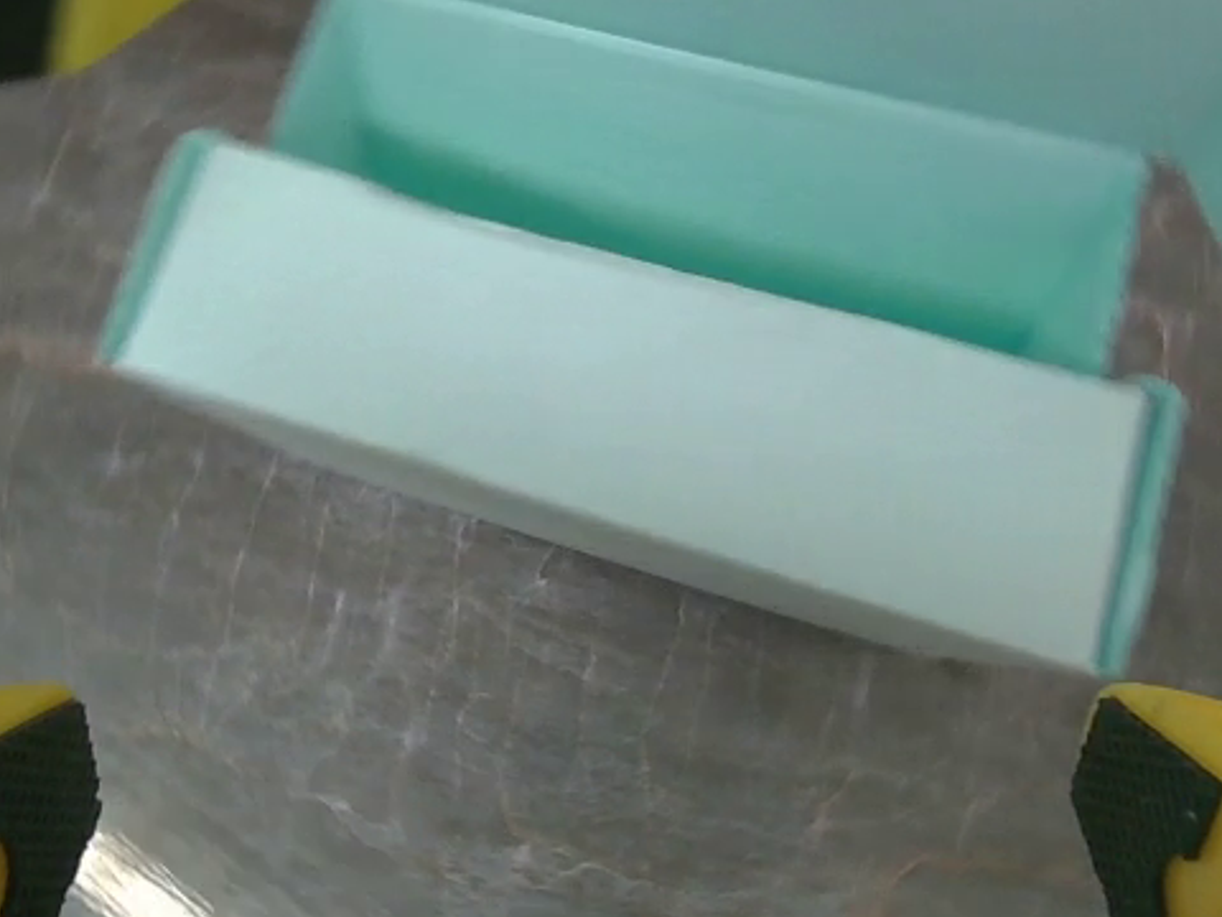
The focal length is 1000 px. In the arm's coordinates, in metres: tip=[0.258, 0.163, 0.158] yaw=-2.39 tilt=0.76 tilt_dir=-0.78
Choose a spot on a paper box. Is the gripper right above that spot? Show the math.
Paper box: pixel (622, 390)
Where the gripper would land: (601, 694)
Error right in the picture ~ 0.003 m
Error up in the picture ~ 0.043 m
Picture right, in the arm's axes = (cos(yaw), sin(yaw)) = (cos(-2.39), sin(-2.39)) = (-0.731, -0.683)
Picture up, in the arm's axes = (-sin(yaw), cos(yaw)) = (0.683, -0.731)
Move = error right * picture right + error up * picture up = 0.003 * (-0.731, -0.683) + 0.043 * (0.683, -0.731) = (0.027, -0.033) m
New position = tip + move = (0.258, 0.163) + (0.027, -0.033) = (0.285, 0.130) m
Length of the move = sqrt(0.027**2 + (-0.033)**2) = 0.043 m
Lined up (within 0.02 m)? 0.043 >= 0.02, so no
